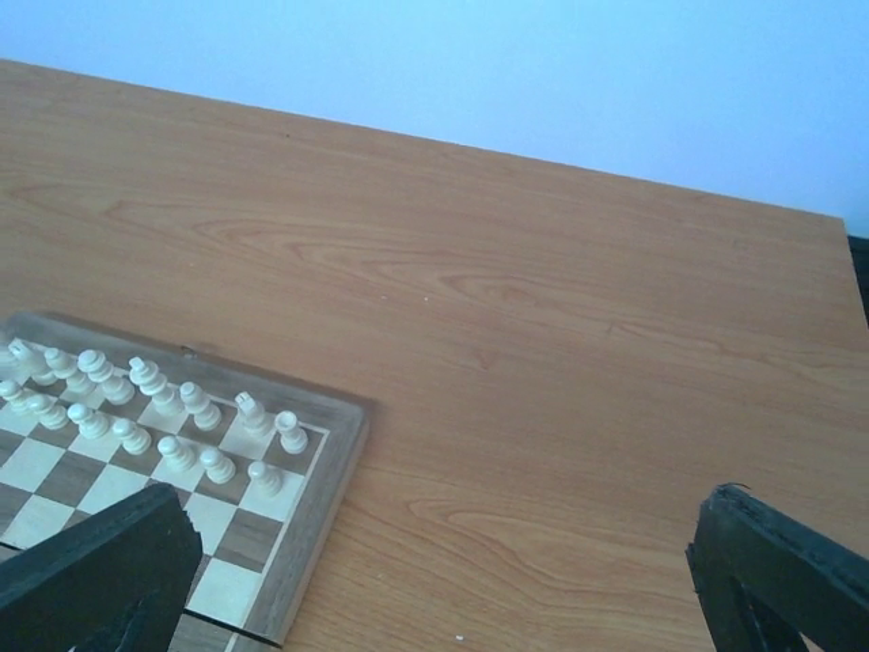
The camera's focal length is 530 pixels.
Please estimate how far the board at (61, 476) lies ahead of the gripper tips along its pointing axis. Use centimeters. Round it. 18 cm
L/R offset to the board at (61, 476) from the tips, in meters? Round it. left by 0.24 m
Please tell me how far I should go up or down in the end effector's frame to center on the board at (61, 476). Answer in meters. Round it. down by 0.15 m
